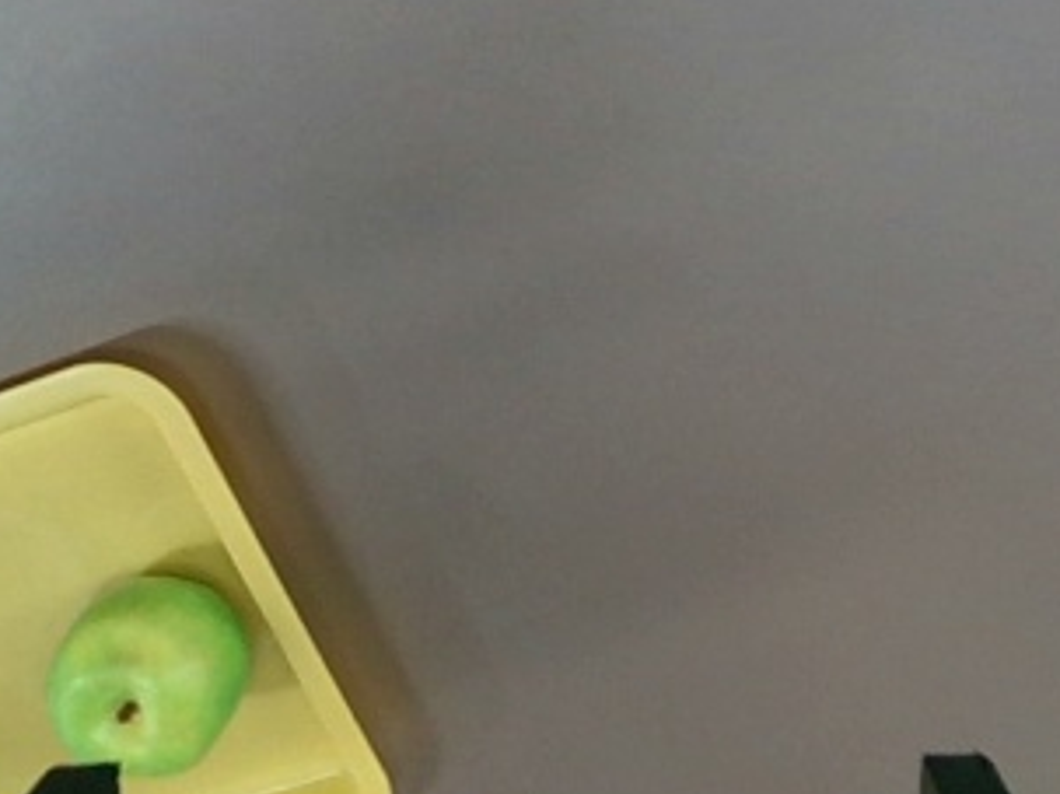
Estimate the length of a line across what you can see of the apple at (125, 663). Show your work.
True size ≈ 7.4 cm
Edge pixels: (66, 634), (229, 715)
Size in the image = √((229 − 66)² + (715 − 634)²) = 182 px
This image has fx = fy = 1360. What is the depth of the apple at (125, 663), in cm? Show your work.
Distance = focal length × true size ÷ size in the image = 1360 × 7.4 ÷ 182 = 55.3 cm
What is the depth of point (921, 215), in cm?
53.2
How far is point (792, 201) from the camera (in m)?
0.533
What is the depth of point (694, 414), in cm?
56.9
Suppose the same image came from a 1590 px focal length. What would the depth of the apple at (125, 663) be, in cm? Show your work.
Distance = focal length × true size ÷ size in the image = 1590 × 7.4 ÷ 182 = 64.6 cm
